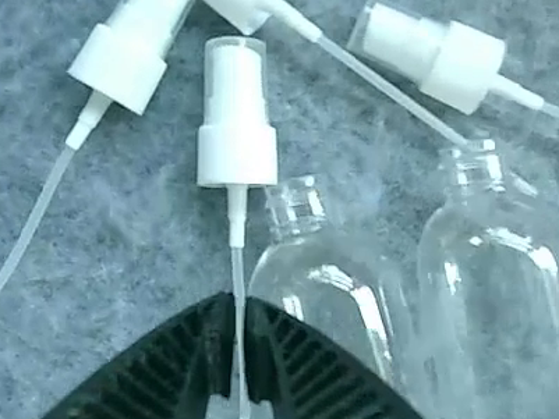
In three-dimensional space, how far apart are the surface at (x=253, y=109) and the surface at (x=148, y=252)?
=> 5.3 cm
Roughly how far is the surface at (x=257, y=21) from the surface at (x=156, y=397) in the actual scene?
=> 12.1 cm
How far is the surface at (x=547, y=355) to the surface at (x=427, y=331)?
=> 3.7 cm
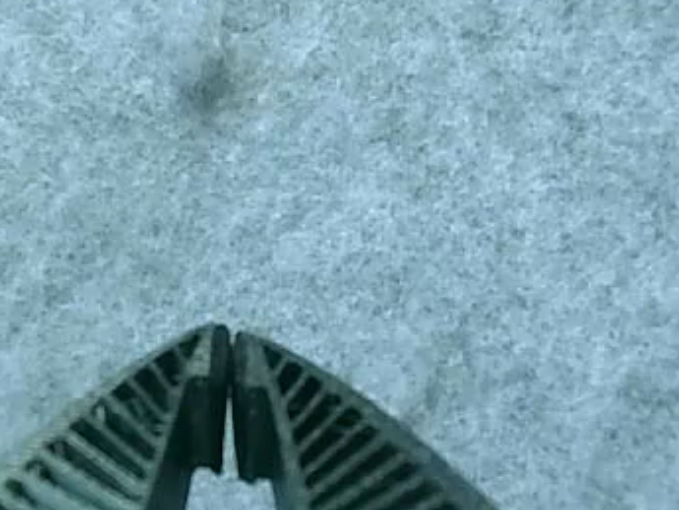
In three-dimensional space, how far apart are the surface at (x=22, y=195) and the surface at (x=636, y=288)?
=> 12.2 cm
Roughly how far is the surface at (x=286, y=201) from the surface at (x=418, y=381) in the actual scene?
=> 4.4 cm
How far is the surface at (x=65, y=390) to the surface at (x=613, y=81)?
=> 12.5 cm
